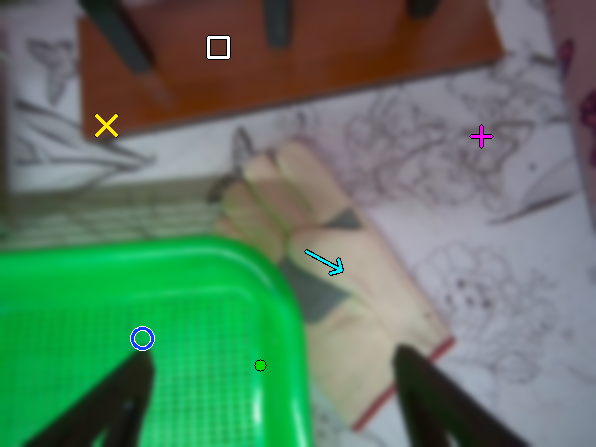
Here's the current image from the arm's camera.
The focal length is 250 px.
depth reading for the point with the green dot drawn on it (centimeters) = 24.5
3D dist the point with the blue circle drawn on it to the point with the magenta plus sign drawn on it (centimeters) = 41.3
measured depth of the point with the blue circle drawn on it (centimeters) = 24.1
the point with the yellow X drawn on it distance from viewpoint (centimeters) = 25.7
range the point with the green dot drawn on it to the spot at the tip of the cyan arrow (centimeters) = 11.7
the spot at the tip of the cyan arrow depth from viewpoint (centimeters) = 24.7
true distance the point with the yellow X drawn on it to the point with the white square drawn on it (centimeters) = 15.1
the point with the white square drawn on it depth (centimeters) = 27.8
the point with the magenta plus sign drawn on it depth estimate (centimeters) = 29.7
